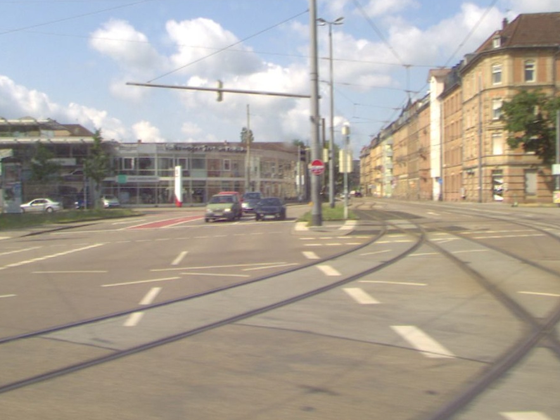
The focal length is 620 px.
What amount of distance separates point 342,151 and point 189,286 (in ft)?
77.3

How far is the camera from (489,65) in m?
66.7

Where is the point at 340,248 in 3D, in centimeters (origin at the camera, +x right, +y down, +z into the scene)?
(161, 99, 1696)

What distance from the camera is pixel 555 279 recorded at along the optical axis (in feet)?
35.6

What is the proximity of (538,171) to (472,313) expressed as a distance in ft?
205

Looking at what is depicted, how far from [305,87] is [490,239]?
34.0 feet

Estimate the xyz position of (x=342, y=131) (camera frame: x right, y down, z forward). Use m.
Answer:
(3.20, -3.96, 32.70)

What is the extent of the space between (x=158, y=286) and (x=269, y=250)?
6.17 metres

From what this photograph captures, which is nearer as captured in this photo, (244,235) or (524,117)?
(244,235)

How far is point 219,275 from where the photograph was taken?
11293 millimetres

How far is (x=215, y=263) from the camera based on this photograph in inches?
511

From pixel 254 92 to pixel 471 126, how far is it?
50.0 meters

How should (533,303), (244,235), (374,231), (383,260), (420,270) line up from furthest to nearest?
(374,231) > (244,235) > (383,260) > (420,270) > (533,303)

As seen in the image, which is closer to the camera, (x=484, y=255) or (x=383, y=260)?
(x=383, y=260)

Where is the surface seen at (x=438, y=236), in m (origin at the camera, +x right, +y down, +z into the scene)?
(5.21, 0.83, 21.06)

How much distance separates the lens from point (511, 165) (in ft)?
215

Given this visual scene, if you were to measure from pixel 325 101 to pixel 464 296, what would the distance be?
4084cm

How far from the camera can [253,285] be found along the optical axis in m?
10.1

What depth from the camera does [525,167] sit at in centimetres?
6553

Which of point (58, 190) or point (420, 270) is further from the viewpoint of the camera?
point (58, 190)

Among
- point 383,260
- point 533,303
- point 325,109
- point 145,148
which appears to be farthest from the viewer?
point 145,148

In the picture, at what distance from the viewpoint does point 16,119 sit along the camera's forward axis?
75.3 meters

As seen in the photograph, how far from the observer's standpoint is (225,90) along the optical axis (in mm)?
26686
